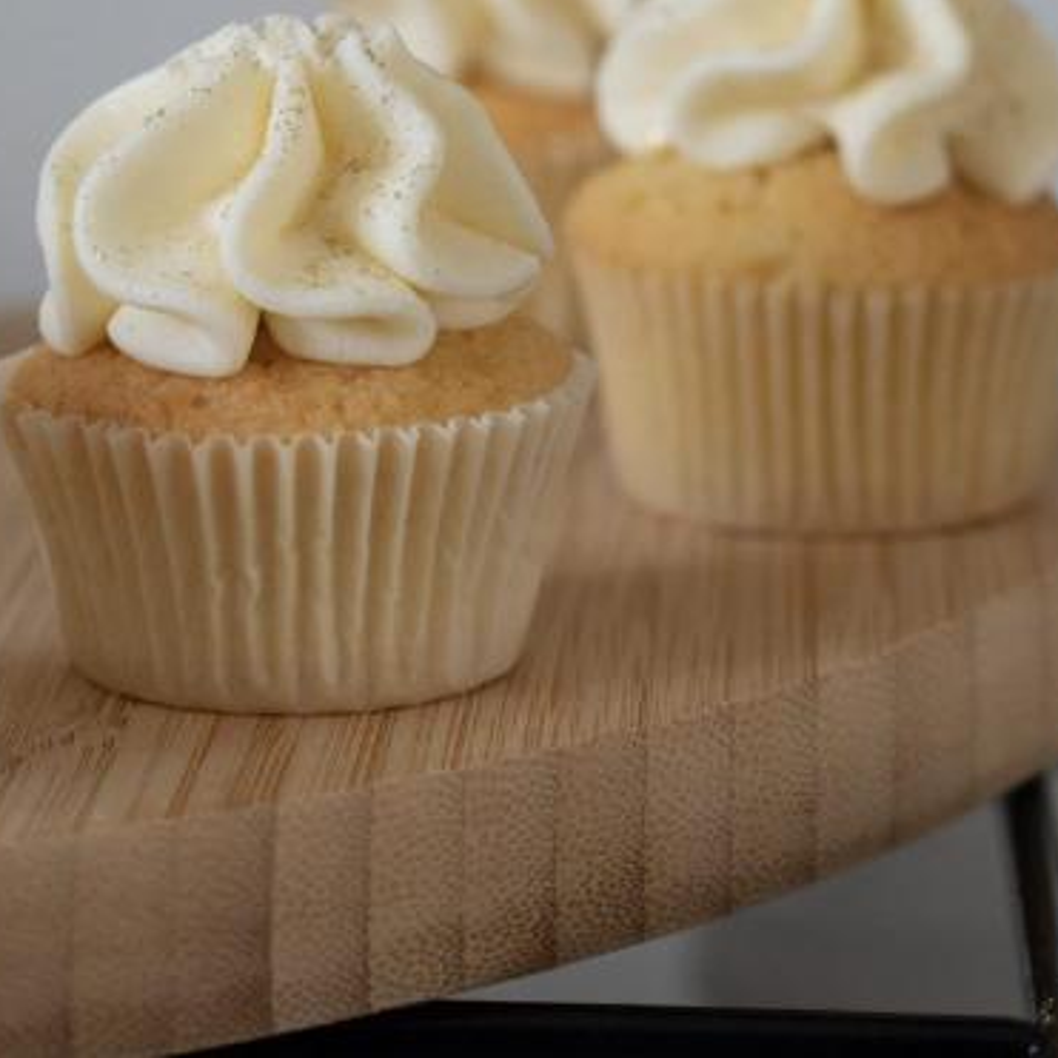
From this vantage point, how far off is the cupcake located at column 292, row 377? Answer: 52.8 centimetres
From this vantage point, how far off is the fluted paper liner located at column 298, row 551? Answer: 53.0 centimetres
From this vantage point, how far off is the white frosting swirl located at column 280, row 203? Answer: 53.3 centimetres
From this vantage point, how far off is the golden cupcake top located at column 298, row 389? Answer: 52.7 centimetres
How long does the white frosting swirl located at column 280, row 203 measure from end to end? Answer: 5.6 centimetres
